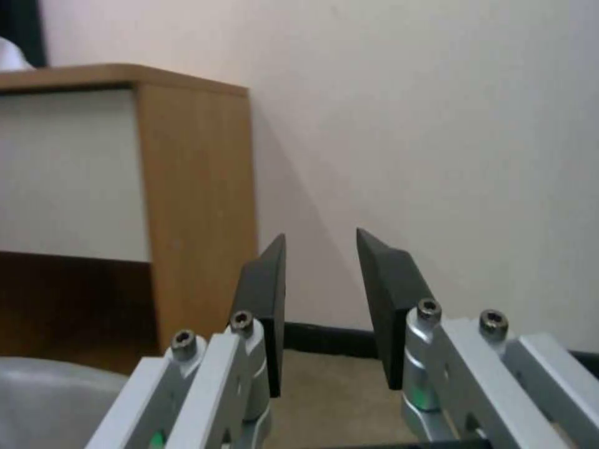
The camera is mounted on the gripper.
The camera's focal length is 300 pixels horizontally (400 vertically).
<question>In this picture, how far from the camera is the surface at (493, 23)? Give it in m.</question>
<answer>Roughly 0.511 metres.</answer>
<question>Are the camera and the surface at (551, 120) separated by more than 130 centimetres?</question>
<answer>nope</answer>
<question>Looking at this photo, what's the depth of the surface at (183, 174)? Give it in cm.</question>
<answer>Somewhere near 41.3 centimetres.</answer>
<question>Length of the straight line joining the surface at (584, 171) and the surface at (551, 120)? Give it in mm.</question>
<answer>It comes to 91 millimetres.</answer>
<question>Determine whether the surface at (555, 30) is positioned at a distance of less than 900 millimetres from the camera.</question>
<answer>yep</answer>
